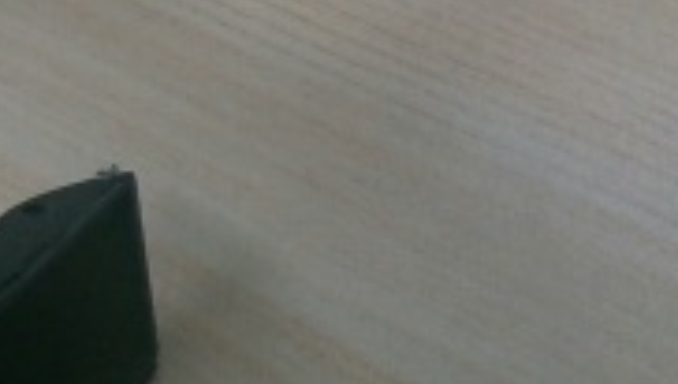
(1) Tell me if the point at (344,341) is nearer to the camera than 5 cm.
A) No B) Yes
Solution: A)
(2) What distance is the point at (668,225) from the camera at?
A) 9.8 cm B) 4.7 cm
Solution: A)
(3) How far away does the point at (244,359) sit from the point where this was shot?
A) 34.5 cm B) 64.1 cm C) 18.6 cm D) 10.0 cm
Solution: D)
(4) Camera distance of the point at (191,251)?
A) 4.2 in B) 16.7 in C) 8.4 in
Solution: A)
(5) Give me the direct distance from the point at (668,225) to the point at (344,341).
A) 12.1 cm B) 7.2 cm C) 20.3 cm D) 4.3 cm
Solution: D)
